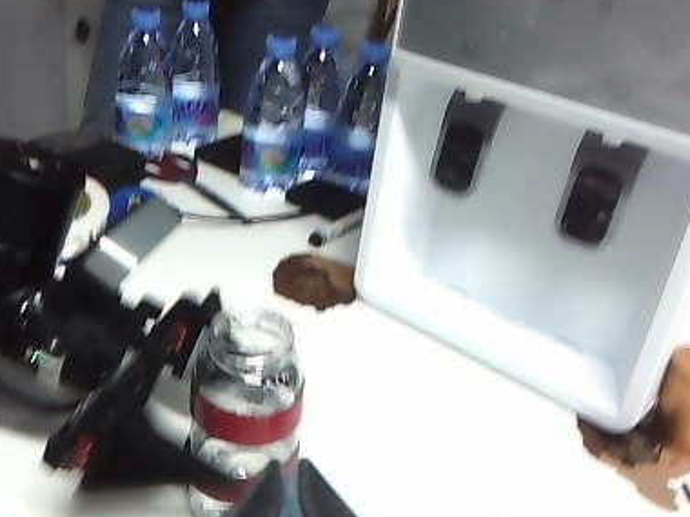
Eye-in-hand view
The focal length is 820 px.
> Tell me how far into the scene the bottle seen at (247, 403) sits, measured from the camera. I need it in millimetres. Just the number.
439
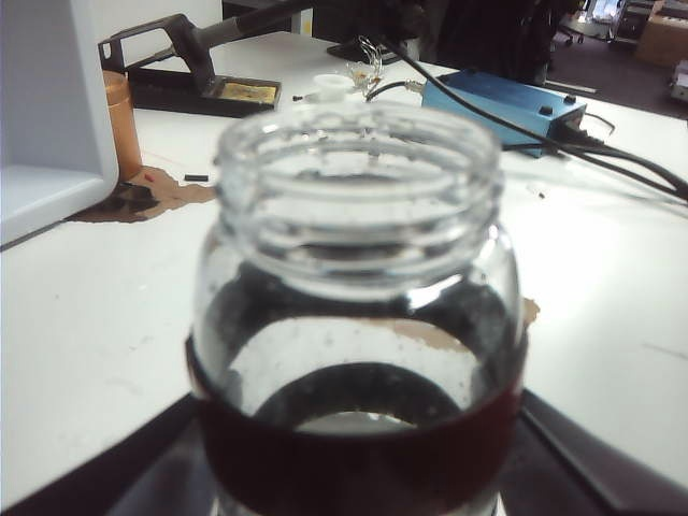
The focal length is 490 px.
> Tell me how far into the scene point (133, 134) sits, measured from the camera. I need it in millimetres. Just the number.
349
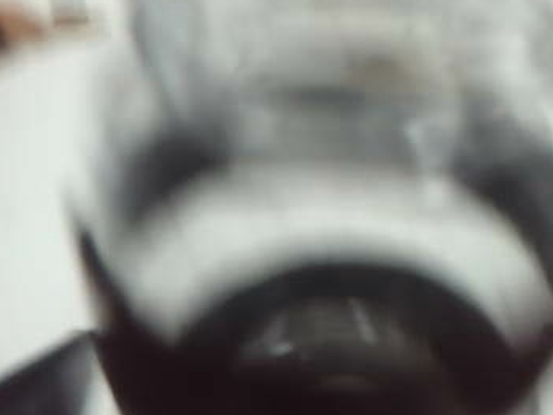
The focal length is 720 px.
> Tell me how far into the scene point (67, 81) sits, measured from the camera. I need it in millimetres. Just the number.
310
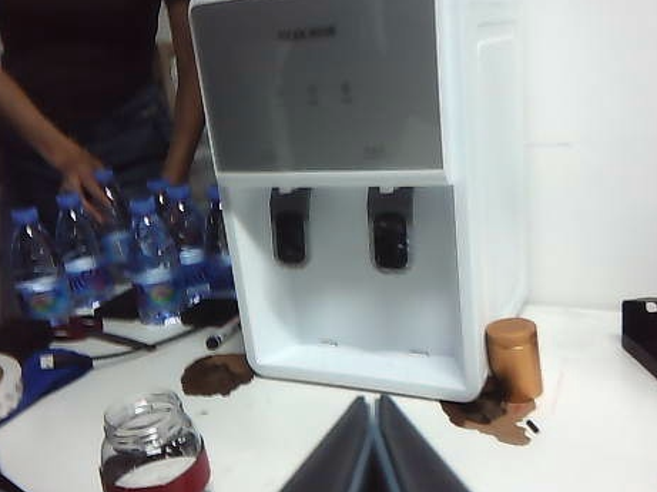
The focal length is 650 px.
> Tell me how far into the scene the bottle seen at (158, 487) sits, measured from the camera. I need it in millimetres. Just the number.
397
